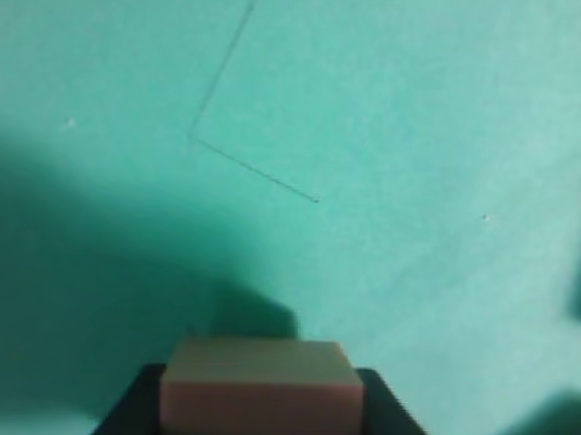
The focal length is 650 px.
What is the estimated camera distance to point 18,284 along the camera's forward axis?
0.127 metres

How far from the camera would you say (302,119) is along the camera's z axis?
122 millimetres

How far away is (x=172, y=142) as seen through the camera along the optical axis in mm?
121

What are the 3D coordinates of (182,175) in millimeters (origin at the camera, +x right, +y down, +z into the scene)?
(-20, -8, 123)

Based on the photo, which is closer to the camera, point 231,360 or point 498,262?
point 231,360

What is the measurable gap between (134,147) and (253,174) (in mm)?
23

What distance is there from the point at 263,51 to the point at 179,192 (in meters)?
0.031

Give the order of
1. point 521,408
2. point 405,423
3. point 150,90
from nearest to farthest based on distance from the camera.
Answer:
point 405,423 → point 150,90 → point 521,408

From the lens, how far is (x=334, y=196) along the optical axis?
126mm

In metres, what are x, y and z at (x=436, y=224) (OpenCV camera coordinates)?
(0.028, 0.001, 0.129)

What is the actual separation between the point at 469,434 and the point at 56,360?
8.8cm

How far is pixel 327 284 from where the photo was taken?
0.131 metres

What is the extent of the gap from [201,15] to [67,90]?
0.028 meters

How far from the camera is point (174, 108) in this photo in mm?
120

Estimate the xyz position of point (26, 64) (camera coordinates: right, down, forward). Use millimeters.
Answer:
(-47, -27, 116)

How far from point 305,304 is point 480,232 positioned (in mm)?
37

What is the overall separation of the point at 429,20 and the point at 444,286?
5.1 cm

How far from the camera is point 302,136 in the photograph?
0.122m

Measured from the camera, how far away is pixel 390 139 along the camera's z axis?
124 millimetres

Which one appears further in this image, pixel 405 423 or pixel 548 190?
pixel 548 190

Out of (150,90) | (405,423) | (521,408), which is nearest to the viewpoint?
(405,423)

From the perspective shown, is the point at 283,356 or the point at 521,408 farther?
the point at 521,408

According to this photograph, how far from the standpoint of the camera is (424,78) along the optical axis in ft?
0.397
